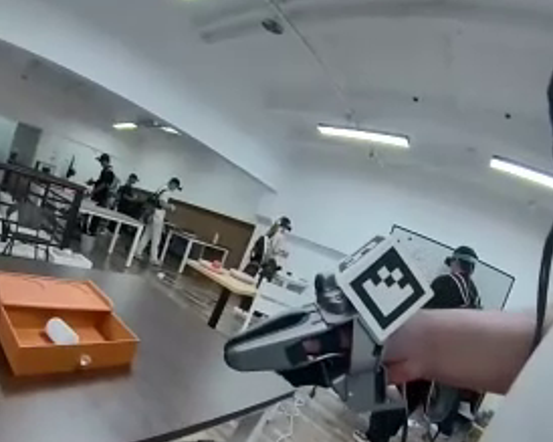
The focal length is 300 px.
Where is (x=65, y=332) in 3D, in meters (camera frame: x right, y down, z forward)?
(-0.384, 0.196, 0.444)

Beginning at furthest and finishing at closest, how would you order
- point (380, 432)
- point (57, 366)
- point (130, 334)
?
point (380, 432) > point (130, 334) > point (57, 366)

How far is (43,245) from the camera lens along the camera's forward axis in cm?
254.4

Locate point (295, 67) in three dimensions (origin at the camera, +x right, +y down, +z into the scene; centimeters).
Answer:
(30.8, -198.1, 400.7)

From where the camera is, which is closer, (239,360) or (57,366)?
(239,360)

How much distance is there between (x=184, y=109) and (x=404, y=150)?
10.986ft

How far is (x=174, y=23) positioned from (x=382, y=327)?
445.5 cm

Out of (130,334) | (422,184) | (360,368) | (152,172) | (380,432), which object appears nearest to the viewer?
(360,368)

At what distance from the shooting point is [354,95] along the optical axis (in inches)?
167.53

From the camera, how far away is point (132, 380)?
46.5 cm

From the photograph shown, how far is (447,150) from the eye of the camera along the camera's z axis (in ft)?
14.803

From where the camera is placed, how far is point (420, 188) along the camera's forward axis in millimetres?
4897

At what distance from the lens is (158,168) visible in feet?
18.519

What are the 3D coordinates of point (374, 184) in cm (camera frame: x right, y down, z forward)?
(159.7, -61.0, 522.0)

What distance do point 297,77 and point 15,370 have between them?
178.22 inches

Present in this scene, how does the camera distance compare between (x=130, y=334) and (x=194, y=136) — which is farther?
(x=194, y=136)

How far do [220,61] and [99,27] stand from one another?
180.5 cm

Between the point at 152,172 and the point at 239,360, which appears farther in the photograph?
the point at 152,172

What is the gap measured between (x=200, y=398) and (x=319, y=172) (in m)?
5.383

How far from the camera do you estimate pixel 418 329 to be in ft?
0.865

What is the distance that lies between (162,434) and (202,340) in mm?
459

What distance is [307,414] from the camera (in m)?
2.201

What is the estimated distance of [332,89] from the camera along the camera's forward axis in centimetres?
419.6
